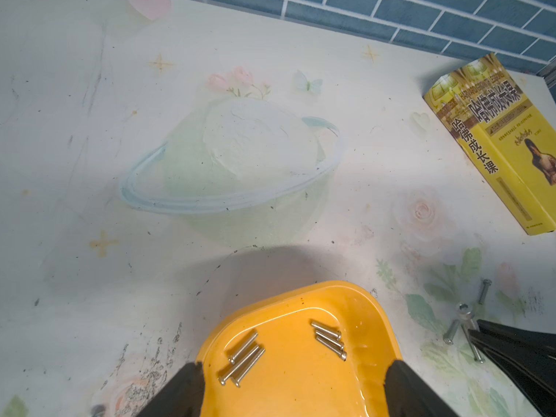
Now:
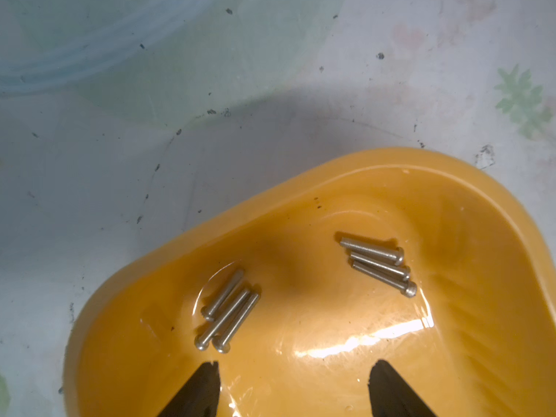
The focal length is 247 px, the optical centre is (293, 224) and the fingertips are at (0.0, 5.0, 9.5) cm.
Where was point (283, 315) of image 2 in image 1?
[276, 365]
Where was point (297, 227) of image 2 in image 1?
[290, 313]
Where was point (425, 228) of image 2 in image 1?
[351, 322]
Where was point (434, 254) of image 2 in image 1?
[354, 336]
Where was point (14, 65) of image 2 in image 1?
[152, 197]
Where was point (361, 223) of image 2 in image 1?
[322, 315]
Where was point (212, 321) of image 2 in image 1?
[234, 363]
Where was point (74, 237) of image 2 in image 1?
[148, 297]
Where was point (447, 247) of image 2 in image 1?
[360, 330]
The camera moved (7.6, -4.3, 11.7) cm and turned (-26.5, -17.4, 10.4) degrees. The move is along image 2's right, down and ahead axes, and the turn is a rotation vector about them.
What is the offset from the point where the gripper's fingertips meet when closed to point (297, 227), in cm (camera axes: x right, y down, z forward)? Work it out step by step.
Same point in image 1: (290, 313)
Lens distortion: small
With the camera's turn undone = (290, 313) rotated by (26.5, 17.4, -10.4) degrees = (372, 188)
Parallax in x = 372 - 297 = 75 px
Pixels from centre = 372 - 293 = 79 px
Depth = (focal length * move right - pixels from centre * move ahead) / parallax = (247 * 7.6 - 79 * 11.7) / 75 = (1877.2 - 924.3) / 75 = 952.9 / 75 = 12.7 cm
Right of the camera = (x - centre x) * depth / focal length = (297 - 293) * 12.7 / 247 = 0.2 cm
Down from the camera = (y - centre y) * depth / focal length = (227 - 224) * 12.7 / 247 = 0.2 cm
From the fingertips = (right, down, depth) - fingertips = (0.2, 0.2, 12.7) - (0.0, 5.0, 9.5) = (0.2, -4.8, 3.2) cm
Would the fingertips close on that exact spot? no
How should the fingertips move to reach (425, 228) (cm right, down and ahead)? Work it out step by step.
Same point in image 1: (351, 322)
Lens distortion: small, but non-square pixels can throw off triangulation
Depth ≈ 12.3 cm
Right of the camera = (x - centre x) * depth / focal length = (425 - 293) * 12.3 / 247 = 6.6 cm
Down from the camera = (y - centre y) * depth / focal length = (228 - 224) * 12.3 / 247 = 0.2 cm
From the fingertips = (right, down, depth) - fingertips = (6.6, 0.2, 12.3) - (0.0, 5.0, 9.5) = (6.6, -4.8, 2.8) cm
Would the fingertips close on that exact spot? no
